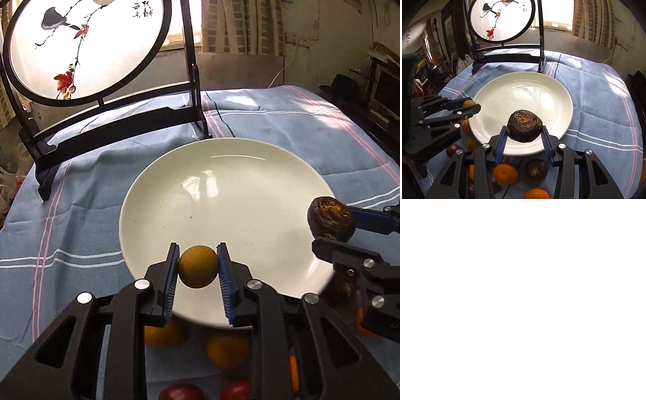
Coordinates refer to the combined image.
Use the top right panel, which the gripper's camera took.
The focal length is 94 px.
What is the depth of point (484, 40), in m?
0.32
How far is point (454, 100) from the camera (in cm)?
12.9
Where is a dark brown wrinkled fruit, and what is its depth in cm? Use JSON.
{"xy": [524, 125], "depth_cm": 10.4}
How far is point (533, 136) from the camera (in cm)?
10.3
